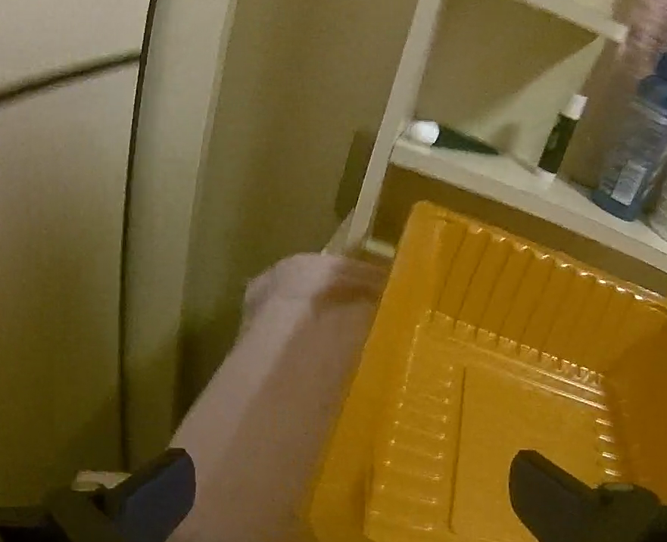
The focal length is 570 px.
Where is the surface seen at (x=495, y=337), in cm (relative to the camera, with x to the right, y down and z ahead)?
(11.0, 4.5, 37.0)

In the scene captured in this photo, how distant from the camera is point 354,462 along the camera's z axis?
17.6 centimetres

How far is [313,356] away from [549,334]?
16.5 centimetres

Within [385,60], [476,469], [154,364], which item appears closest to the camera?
[476,469]

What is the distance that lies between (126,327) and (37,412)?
160 mm

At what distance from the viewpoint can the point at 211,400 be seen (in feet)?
0.88

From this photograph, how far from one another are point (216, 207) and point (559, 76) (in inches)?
13.04

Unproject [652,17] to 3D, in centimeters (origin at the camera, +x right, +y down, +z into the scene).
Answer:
(23.4, -19.7, 34.1)

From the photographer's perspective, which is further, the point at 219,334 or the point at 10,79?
the point at 219,334

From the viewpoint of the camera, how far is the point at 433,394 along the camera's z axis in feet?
1.01

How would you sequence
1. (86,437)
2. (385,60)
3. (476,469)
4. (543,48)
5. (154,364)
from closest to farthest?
(476,469) → (543,48) → (385,60) → (86,437) → (154,364)

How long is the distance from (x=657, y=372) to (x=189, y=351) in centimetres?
48.4

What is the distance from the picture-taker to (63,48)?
32.0 centimetres

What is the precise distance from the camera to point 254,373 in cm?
29.3

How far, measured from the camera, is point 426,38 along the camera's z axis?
1.079 ft

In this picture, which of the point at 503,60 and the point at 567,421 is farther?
the point at 503,60

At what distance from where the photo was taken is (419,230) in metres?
0.33

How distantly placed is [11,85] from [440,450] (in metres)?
0.32

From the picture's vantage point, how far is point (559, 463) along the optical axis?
11.09 inches

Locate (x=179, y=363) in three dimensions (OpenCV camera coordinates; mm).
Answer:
(-173, 102, 608)

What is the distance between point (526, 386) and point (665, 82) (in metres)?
0.24

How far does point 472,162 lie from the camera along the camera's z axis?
0.38m

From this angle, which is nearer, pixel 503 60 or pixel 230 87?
pixel 503 60
